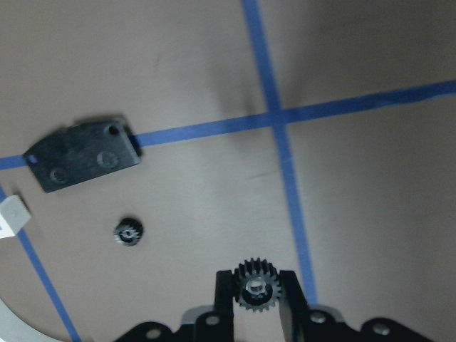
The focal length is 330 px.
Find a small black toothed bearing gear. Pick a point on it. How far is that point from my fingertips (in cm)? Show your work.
Where the fingertips would meet: at (255, 290), depth ≈ 16.0 cm
Small black toothed bearing gear: at (129, 231), depth ≈ 26.7 cm
Ahead = object depth - fingertip depth = 26.7 - 16.0 = 10.7 cm
Right of the fingertips ≈ -9.4 cm
Down from the fingertips ≈ -1.0 cm
Distance = √(ahead² + right² + down²) = √(10.7² + (-9.4)² + (-1.0)²) = 14.3 cm
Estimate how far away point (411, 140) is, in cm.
21.9
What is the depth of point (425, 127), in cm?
21.5
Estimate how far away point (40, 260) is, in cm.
30.1
